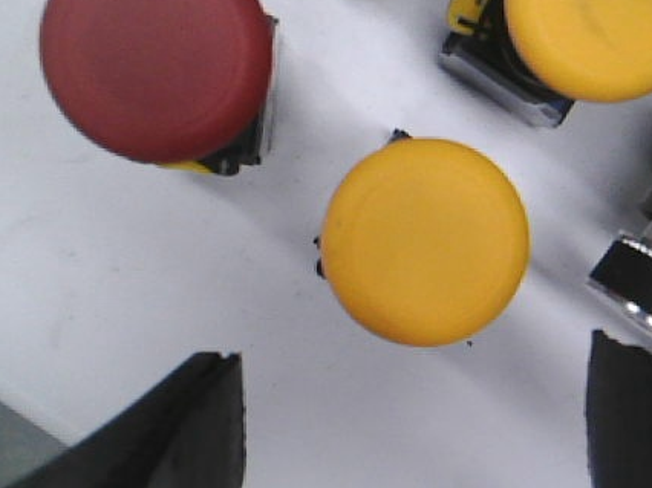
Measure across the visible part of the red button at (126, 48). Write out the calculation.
True size ≈ 3.8 cm
Edges: (40, 48), (271, 48)
Size in the image = 271 - 40 = 231 px
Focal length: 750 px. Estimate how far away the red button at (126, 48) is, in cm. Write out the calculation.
Distance = focal length × true size / size in the image = 750 × 3.8 / 231 = 12.3 cm
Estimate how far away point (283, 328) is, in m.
0.209
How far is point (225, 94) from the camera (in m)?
0.129
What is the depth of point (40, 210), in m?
0.200
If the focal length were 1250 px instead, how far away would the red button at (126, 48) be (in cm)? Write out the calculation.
Distance = focal length × true size / size in the image = 1250 × 3.8 / 231 = 20.6 cm
